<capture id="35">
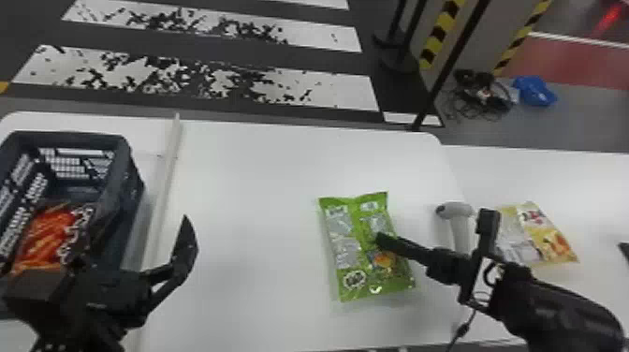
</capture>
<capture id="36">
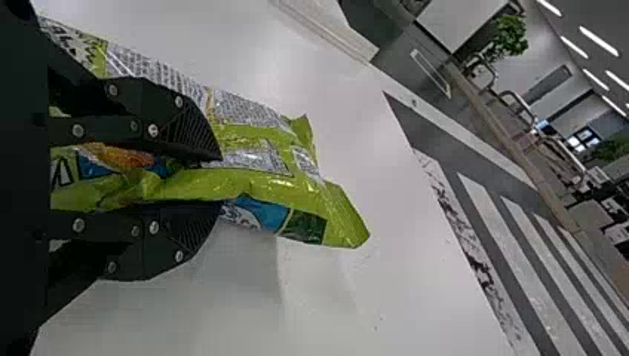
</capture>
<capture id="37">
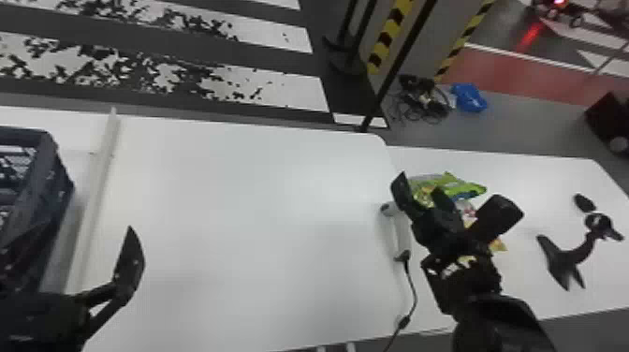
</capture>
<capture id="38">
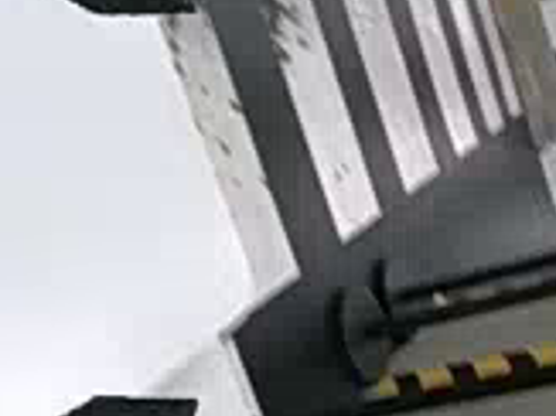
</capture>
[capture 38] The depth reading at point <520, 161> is 544 centimeters.
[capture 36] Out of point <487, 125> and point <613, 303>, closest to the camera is point <613, 303>.
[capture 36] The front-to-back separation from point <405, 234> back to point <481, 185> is 315 centimeters.
